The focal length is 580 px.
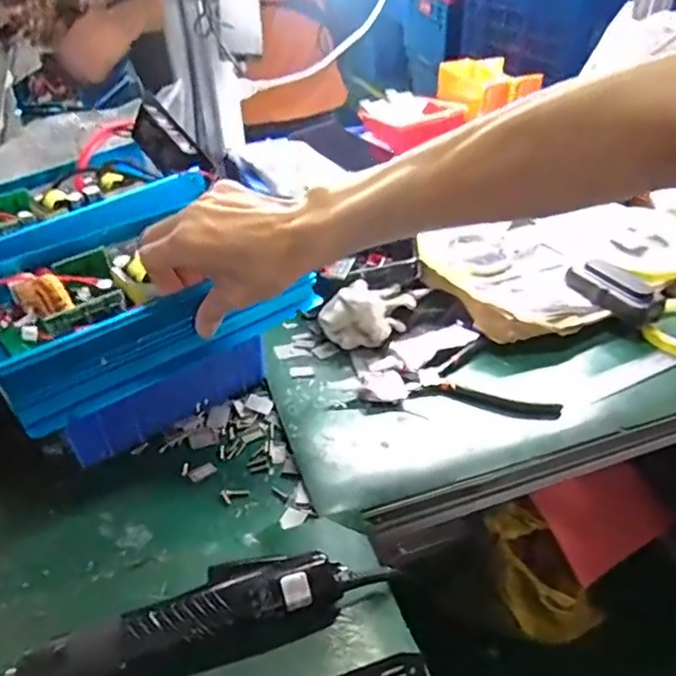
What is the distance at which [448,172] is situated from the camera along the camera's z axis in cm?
34.5

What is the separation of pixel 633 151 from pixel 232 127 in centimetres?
56.7

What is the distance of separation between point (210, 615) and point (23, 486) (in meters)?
0.221

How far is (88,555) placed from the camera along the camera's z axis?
419mm

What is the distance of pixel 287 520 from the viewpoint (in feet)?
1.453

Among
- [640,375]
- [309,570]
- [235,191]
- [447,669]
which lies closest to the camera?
[309,570]

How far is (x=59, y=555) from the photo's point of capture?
0.422 metres

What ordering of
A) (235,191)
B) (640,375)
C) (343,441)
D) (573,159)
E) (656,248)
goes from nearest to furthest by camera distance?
(573,159) < (235,191) < (343,441) < (640,375) < (656,248)

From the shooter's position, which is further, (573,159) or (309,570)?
(309,570)

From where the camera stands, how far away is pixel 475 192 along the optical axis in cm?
35.4

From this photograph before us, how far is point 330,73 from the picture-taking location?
1.172 meters

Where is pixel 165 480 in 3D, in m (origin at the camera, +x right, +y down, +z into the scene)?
(-0.143, 0.120, 0.476)

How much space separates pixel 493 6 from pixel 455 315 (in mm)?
2088

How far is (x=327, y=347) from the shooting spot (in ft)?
2.001

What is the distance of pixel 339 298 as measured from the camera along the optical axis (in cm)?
58.3

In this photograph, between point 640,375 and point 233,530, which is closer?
point 233,530

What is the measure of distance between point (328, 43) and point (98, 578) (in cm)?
109.2

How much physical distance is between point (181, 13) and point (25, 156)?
27.1 cm

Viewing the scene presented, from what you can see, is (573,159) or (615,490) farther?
(615,490)

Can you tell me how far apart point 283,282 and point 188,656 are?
0.803 ft

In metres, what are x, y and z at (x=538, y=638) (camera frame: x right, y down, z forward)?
(0.368, 0.551, 1.003)

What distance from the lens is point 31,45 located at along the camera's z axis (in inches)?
61.49

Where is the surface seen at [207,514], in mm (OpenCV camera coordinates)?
(-103, 141, 449)
